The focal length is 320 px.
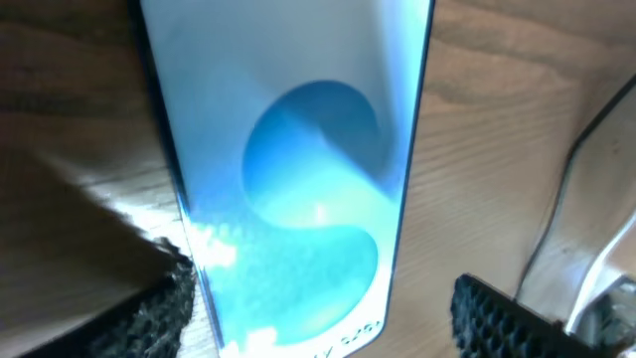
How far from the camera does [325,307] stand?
12.6 cm

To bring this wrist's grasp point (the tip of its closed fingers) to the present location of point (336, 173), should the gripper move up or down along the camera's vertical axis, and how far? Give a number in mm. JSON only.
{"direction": "up", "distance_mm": 35}

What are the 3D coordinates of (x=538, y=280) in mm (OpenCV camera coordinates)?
(221, 103, 325)

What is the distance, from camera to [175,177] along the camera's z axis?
0.076m

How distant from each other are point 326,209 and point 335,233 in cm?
1.1

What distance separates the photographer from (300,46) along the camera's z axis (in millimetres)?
75

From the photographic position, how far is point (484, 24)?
0.118 meters

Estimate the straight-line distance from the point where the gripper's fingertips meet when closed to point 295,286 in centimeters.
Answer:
1.8

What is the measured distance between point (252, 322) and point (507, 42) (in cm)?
14.5

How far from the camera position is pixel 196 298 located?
0.336 feet

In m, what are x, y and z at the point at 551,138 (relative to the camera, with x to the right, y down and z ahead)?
(0.139, -0.024, 0.192)

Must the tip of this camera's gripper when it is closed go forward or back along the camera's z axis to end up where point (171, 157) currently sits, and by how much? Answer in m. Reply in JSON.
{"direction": "back", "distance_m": 0.021}

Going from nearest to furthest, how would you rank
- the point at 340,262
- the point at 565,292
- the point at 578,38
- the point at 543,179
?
the point at 340,262 → the point at 578,38 → the point at 543,179 → the point at 565,292

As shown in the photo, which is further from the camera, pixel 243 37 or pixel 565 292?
pixel 565 292

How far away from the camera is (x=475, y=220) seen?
0.185 metres

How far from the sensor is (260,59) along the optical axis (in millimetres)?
72

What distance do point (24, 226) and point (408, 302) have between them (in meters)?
0.174

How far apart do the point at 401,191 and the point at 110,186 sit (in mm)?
90

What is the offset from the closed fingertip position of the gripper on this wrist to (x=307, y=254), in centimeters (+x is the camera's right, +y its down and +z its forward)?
(-0.3, -0.9, 1.1)

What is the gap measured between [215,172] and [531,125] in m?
0.170

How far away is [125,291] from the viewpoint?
0.088m

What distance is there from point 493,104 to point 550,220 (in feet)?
0.567

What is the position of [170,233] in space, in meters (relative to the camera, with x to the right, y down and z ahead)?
(-0.041, 0.015, 0.087)

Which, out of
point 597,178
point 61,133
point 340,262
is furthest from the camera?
point 597,178

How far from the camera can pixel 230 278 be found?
95 millimetres

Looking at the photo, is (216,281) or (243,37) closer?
(243,37)
